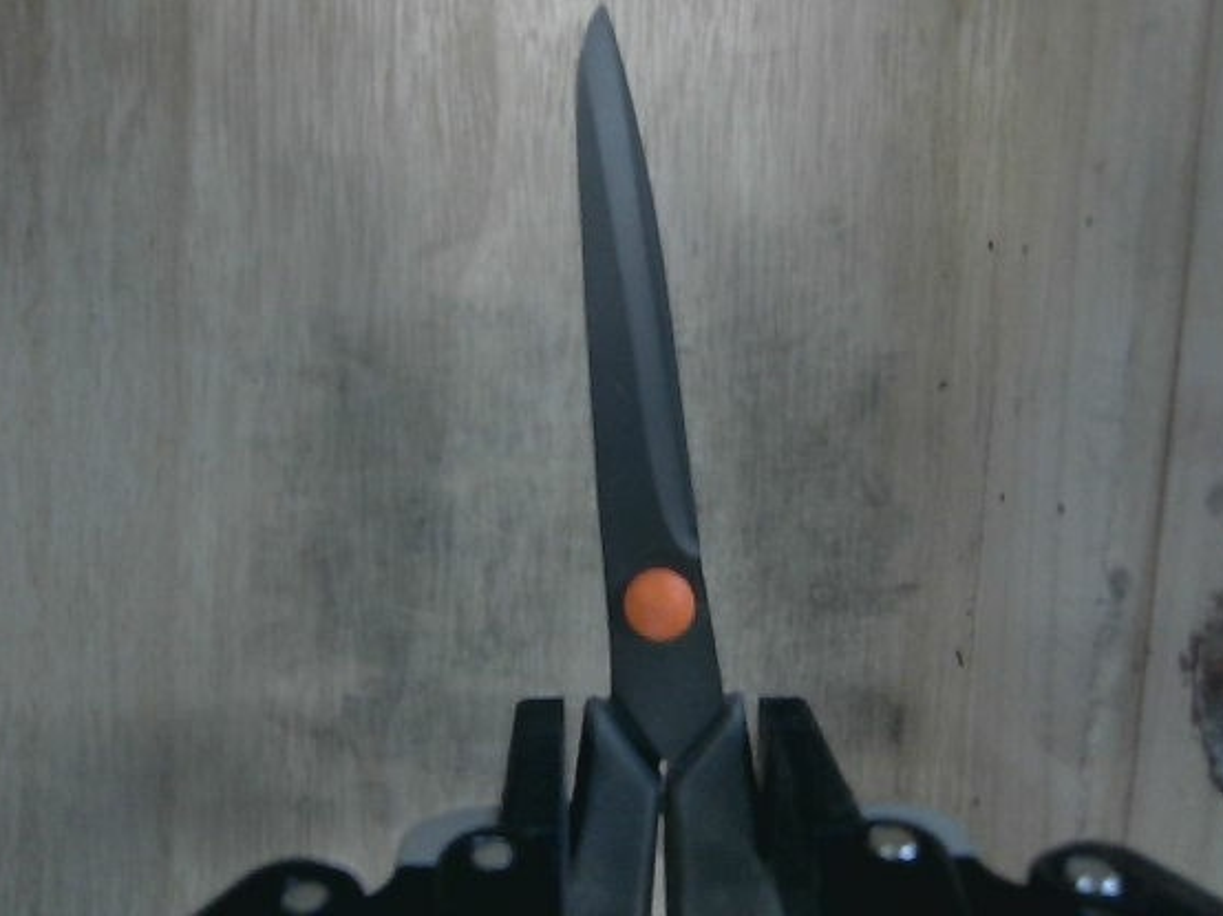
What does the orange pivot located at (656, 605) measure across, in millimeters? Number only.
10
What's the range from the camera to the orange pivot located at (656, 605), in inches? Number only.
5.6
